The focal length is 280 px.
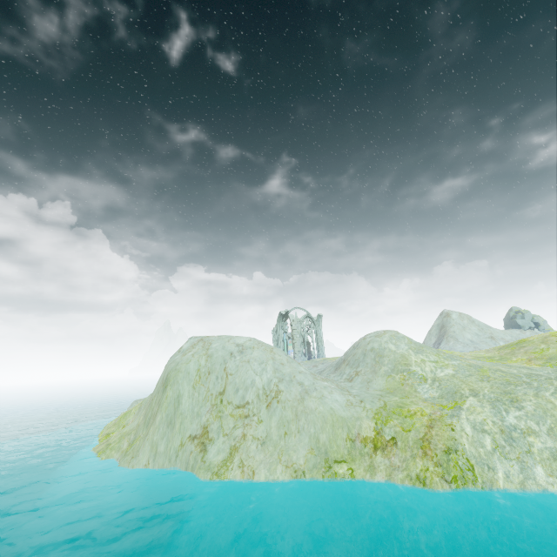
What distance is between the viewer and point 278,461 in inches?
615

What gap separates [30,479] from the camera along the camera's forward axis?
24031 mm

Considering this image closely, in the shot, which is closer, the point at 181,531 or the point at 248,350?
the point at 181,531

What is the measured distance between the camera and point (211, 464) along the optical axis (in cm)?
1641

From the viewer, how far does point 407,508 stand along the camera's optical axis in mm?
12469

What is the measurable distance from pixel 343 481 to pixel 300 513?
268 cm

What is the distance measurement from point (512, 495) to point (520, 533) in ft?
4.36

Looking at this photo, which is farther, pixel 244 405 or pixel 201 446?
pixel 244 405

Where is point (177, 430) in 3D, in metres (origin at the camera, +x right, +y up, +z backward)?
(-6.90, -10.34, -18.95)

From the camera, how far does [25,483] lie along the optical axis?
23.4 metres

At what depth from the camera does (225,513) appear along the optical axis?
13656 mm

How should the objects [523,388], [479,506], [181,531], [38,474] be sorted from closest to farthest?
[479,506] → [181,531] → [523,388] → [38,474]

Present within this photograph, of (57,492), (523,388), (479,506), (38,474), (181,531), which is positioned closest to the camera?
(479,506)

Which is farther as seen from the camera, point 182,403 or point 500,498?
point 182,403

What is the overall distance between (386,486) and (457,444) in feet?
13.5

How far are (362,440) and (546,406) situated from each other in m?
9.59

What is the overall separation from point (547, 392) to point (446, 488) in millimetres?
8201

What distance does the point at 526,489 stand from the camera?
12.0 meters

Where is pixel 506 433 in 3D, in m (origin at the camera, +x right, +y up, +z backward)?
(11.34, -7.74, -13.88)

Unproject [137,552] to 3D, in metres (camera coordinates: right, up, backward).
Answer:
(-6.84, -13.24, -13.47)

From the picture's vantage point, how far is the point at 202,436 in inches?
715

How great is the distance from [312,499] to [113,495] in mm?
12310

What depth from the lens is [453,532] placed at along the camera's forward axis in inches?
447
